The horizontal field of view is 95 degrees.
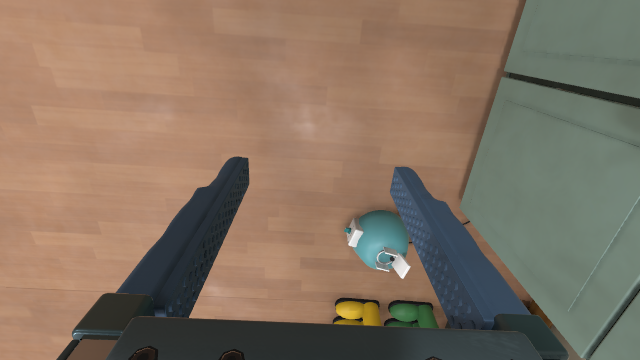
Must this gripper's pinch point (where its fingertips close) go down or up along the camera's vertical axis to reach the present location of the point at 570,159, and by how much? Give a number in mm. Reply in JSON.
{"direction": "up", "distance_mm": 40}

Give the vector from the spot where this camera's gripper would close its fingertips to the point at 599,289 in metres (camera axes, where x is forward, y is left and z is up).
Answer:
(0.373, -0.511, -0.203)

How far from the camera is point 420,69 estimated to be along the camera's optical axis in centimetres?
92.1

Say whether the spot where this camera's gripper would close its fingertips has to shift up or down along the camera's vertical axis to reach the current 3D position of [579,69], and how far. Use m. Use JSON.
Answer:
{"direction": "up", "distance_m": 0.225}

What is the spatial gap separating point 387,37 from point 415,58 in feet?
0.357

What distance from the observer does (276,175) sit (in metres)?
1.081

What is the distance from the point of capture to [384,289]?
1336 mm

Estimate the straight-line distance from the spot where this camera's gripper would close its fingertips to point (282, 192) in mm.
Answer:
956

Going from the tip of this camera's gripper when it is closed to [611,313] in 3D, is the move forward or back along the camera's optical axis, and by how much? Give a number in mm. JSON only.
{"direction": "forward", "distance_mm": 350}

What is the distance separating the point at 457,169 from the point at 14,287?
1948 millimetres

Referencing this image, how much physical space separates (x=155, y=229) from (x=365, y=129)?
91.1cm

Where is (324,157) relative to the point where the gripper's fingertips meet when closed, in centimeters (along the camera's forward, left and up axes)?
(88.2, -1.5, 7.7)

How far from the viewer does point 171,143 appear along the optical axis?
3.360 ft

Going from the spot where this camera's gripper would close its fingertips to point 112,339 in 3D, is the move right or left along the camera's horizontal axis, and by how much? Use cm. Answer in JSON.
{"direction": "left", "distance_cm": 4.5}

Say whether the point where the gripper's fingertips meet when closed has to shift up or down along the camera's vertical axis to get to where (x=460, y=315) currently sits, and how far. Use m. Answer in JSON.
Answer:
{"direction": "down", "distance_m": 0.042}

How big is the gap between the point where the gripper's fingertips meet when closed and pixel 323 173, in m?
0.910

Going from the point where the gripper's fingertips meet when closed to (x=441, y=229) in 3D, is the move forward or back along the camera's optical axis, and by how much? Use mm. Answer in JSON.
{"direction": "back", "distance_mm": 57}

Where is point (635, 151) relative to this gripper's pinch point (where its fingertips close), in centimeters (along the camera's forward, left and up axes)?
(32.4, -52.4, 4.5)

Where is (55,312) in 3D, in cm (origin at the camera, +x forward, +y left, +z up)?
(139.0, 124.4, -62.3)

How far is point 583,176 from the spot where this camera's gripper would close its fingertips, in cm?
66.4
